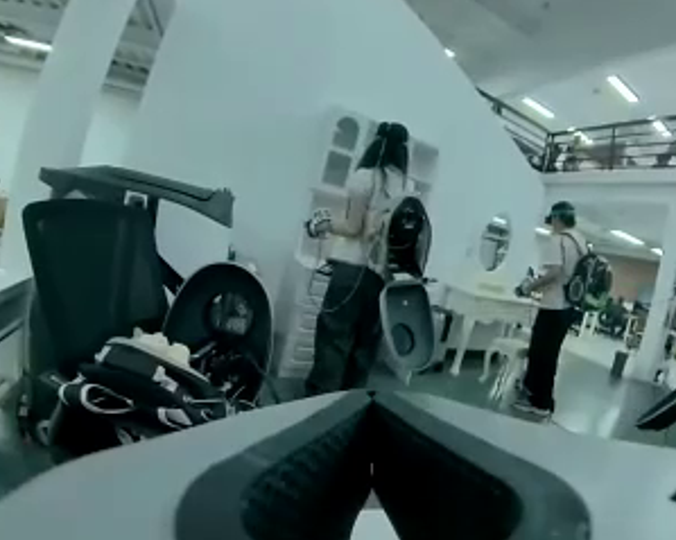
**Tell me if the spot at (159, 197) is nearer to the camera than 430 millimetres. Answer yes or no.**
No.

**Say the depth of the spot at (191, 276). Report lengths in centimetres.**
94.9 centimetres.

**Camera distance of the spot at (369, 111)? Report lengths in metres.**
2.452 metres.

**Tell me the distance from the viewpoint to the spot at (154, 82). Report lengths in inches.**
79.0 inches.

